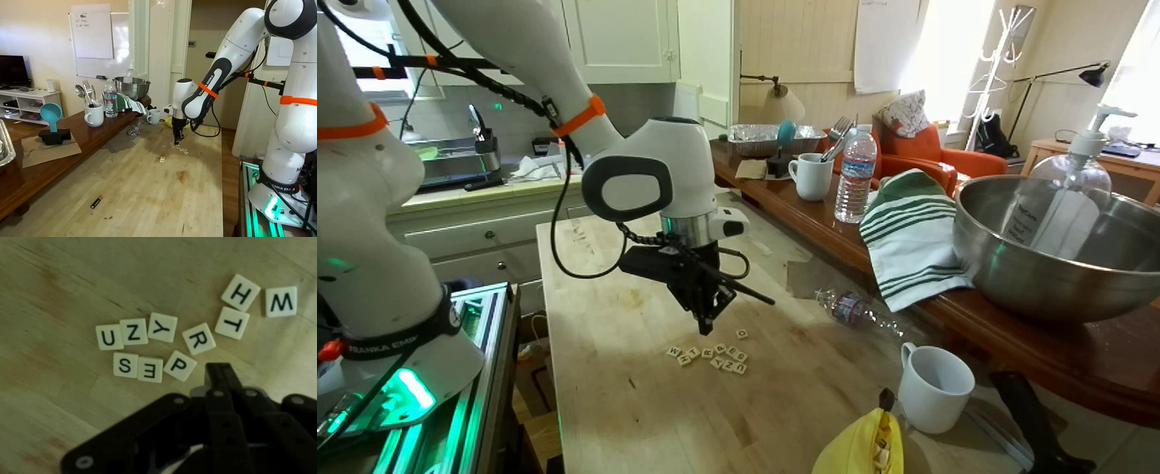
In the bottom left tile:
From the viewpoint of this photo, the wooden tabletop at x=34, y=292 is 208 mm away.
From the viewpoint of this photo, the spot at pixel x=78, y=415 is 239 mm away.
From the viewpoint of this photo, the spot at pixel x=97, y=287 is 200 mm away.
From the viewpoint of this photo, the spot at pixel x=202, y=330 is 194 mm away.
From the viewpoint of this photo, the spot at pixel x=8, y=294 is 212 mm away.
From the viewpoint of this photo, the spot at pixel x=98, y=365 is 220 mm away.
